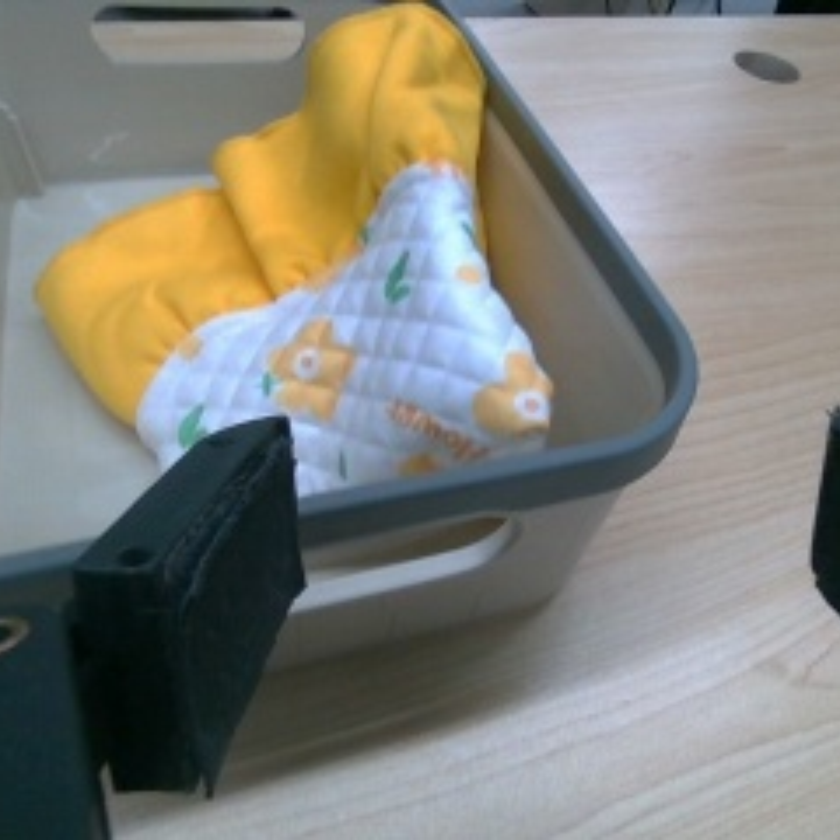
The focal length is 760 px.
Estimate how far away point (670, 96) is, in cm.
48.7
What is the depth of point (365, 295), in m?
0.220
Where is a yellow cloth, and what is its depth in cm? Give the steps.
Pixel: (215, 250)
Edges: (63, 345), (471, 54)
Apparent size = sqrt((471 - 63)^2 + (345 - 54)^2) = 501 px
True size ≈ 16.9 cm
Depth = focal length * true size / apparent size = 760 * 16.9 / 501 = 25.6 cm
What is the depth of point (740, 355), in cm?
32.8
